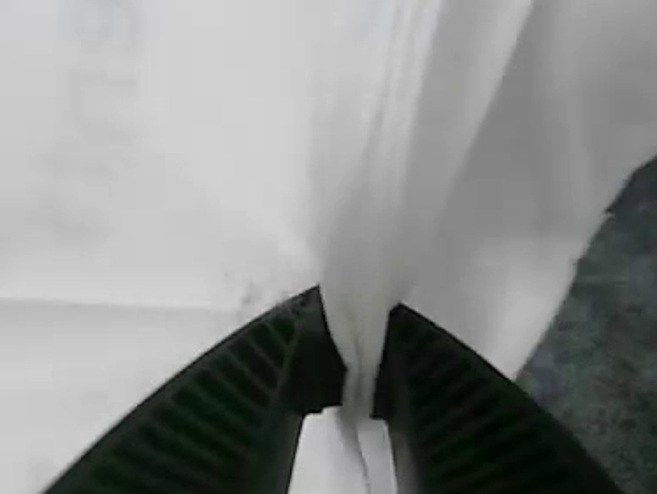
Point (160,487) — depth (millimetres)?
about 92mm
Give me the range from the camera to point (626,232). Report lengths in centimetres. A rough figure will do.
about 16cm
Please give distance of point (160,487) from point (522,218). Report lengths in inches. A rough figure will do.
about 3in
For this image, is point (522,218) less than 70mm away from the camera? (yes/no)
no
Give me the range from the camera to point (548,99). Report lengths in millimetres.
about 138mm
